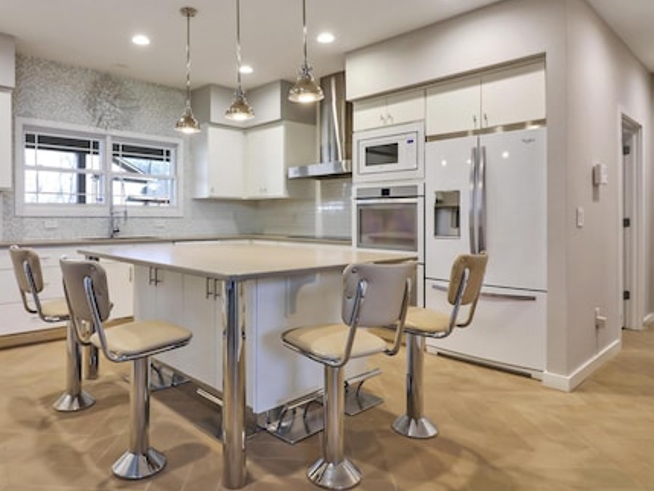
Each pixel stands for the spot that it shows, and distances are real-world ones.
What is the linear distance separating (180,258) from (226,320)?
0.61m

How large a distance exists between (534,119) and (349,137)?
198 cm

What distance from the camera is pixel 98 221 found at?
463 cm

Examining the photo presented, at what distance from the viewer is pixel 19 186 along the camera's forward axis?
13.0 feet

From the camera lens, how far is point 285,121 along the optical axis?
5.17m

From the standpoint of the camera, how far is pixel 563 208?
3.13 m

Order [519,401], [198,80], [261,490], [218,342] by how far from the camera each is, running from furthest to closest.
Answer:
[198,80]
[519,401]
[218,342]
[261,490]

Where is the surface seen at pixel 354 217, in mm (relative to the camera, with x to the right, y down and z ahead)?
(232, -269, 4224)

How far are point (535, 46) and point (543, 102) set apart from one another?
38 centimetres

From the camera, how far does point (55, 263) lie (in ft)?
12.3

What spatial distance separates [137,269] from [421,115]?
2552 millimetres

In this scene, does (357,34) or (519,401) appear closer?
(519,401)

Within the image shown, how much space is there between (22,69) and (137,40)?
1.28m

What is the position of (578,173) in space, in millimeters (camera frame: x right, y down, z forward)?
(1672, -500, 3276)

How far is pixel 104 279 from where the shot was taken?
169 centimetres

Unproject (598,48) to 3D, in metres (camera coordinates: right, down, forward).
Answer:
(2.00, -1.49, 3.60)

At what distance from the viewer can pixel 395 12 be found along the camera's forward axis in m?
3.44

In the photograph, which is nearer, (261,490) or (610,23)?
(261,490)

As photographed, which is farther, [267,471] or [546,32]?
[546,32]

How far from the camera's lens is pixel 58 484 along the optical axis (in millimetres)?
1792

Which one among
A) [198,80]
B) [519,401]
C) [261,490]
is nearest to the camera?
[261,490]

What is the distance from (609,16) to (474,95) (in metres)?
1.21

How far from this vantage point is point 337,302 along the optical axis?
2605mm
